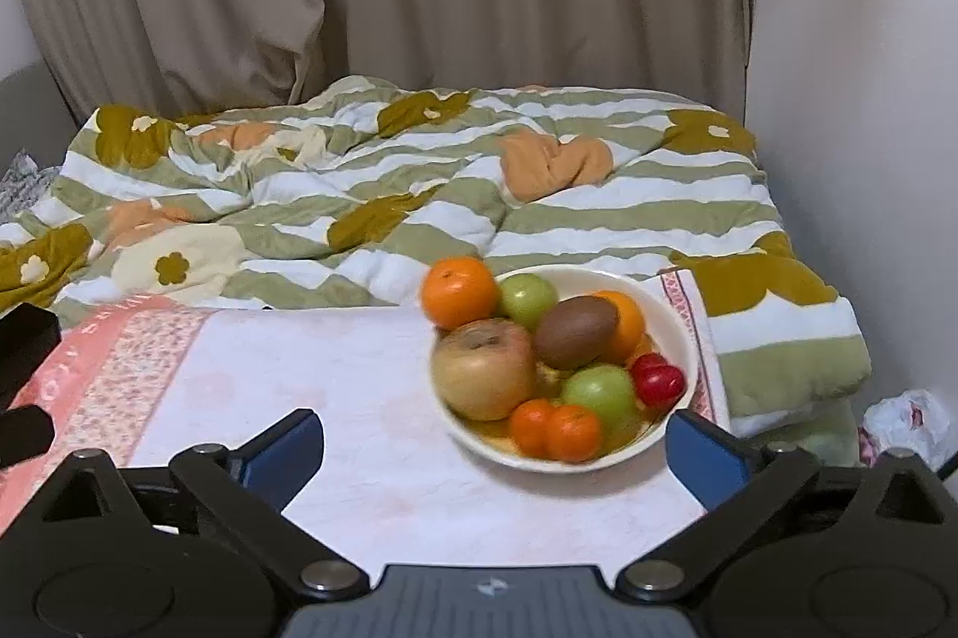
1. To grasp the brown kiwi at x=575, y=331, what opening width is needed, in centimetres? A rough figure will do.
About 5 centimetres.
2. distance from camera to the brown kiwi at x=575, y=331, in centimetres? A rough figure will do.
Approximately 36 centimetres.
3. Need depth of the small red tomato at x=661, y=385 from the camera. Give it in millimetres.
353 millimetres or so.
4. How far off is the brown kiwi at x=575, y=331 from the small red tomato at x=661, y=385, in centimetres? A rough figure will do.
approx 7 centimetres
